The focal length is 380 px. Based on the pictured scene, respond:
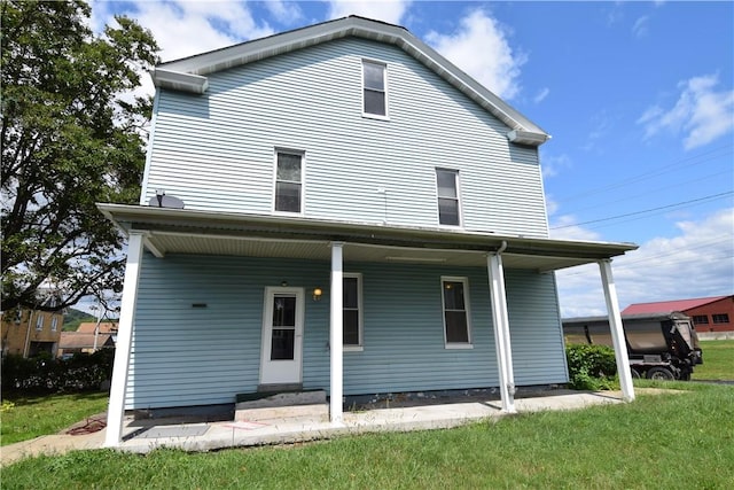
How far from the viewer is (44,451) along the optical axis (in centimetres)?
531

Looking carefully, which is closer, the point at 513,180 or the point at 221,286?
the point at 221,286

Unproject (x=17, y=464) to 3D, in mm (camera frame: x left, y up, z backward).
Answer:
(4195, -2631, -4594)

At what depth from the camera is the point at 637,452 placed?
15.7 feet

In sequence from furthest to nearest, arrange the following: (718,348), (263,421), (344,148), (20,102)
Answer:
1. (718,348)
2. (20,102)
3. (344,148)
4. (263,421)

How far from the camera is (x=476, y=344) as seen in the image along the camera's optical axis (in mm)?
9172

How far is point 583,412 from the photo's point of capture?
22.4 feet

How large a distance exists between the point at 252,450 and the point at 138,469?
1.39 m

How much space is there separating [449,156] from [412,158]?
1.11 meters

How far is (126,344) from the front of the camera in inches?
213

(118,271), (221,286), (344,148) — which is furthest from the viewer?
(118,271)

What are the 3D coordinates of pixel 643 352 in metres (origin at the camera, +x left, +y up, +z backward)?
(-10.47, -4.08, -14.46)

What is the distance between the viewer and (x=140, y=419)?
6.82 m

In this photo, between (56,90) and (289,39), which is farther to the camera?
(56,90)

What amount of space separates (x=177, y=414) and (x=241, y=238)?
362cm

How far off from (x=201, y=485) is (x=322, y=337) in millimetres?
4168

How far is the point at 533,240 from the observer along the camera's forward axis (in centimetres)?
769

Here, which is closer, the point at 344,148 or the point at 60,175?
the point at 344,148

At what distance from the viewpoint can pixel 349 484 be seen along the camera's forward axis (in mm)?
3908

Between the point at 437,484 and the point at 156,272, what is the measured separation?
20.5 feet

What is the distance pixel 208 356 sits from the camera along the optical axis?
7363mm

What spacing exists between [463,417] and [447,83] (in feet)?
28.8

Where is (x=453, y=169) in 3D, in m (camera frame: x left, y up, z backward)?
(-2.32, 2.03, -10.23)
